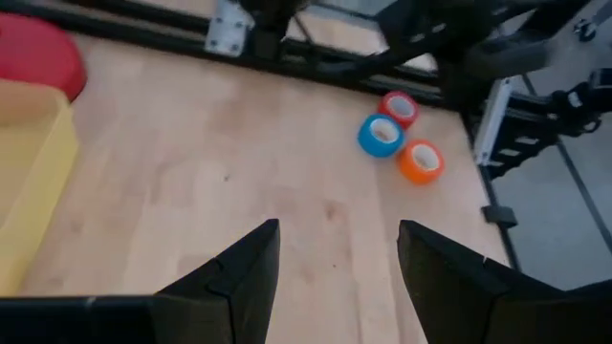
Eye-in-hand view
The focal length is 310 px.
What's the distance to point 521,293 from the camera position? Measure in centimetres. I'd say 5.8 centimetres.
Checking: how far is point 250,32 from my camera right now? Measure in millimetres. Point 250,32 sits about 448 millimetres away.
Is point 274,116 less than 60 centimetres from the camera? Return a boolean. true
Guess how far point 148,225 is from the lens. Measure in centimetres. The camera is 31.7 centimetres from point 148,225.
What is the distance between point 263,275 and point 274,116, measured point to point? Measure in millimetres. It's about 372 millimetres.
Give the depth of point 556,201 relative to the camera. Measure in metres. I'd estimate 1.812 metres.
